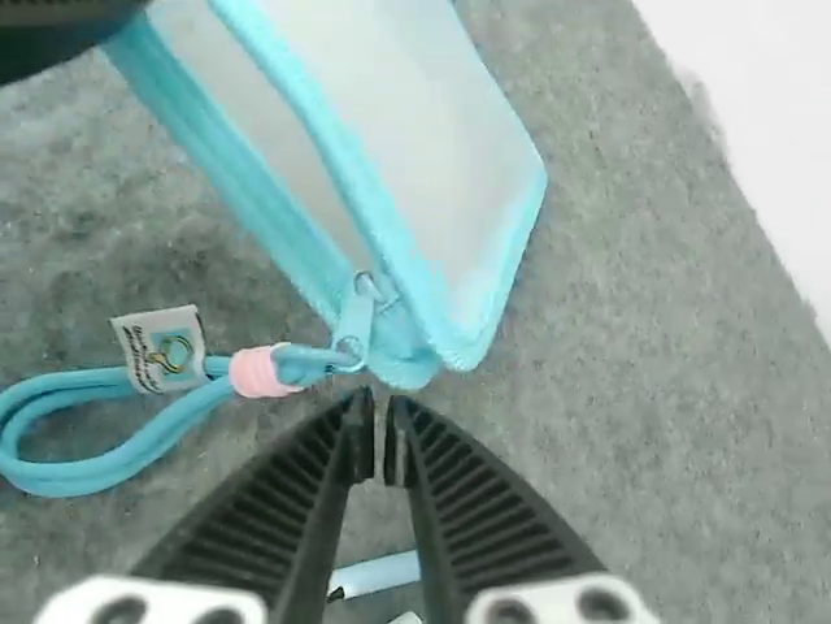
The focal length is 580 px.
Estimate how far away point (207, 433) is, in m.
0.22
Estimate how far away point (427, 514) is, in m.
0.10
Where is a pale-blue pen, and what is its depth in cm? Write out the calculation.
Pixel: (375, 573)
Edges: (368, 561), (376, 592)
Apparent size = √((376 − 368)² + (592 − 561)²) = 32 px
True size ≈ 1.2 cm
Depth = focal length × true size / apparent size = 580 × 1.2 / 32 = 21.8 cm
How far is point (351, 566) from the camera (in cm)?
22.3
